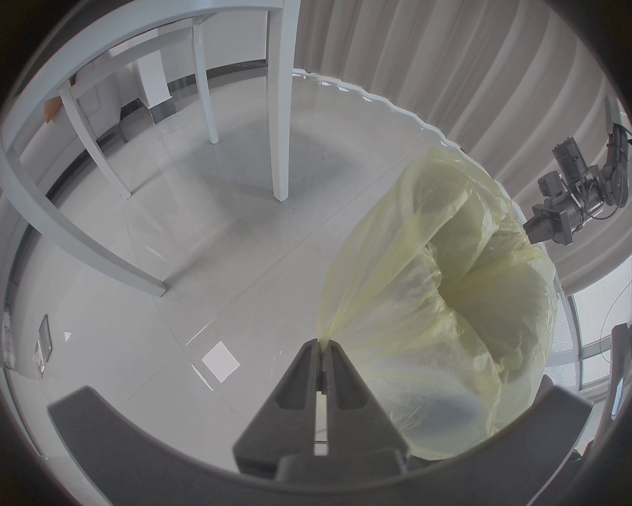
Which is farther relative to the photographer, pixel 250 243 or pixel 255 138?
pixel 255 138

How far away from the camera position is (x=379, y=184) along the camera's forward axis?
18.51 inches

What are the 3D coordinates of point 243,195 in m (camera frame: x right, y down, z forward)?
(-0.175, -0.141, 0.382)

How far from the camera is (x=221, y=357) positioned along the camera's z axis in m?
0.238

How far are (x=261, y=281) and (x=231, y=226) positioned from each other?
14.4cm

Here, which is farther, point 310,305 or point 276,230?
point 276,230

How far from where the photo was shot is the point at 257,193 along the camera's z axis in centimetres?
39.0

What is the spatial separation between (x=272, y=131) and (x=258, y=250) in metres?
0.220

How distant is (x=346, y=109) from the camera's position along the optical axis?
71.9 centimetres

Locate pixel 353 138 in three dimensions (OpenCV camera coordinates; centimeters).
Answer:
(14.3, -45.0, 57.5)

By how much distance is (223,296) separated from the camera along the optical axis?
28.2 cm

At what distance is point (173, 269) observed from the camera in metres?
0.284

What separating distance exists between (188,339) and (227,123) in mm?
749

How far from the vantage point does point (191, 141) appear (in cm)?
46.2

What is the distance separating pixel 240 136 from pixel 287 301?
579mm

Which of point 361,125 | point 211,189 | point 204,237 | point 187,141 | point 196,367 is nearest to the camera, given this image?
point 196,367

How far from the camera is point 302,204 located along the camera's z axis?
39.5cm

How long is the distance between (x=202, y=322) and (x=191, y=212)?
10.09 inches

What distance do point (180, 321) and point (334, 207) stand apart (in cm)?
40.7

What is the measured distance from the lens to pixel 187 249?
1.006 ft

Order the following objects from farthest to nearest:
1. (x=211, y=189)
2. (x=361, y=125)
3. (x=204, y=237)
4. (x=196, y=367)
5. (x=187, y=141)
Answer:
(x=361, y=125) > (x=187, y=141) > (x=211, y=189) > (x=204, y=237) > (x=196, y=367)

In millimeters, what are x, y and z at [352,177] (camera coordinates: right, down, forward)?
(106, -225, 465)
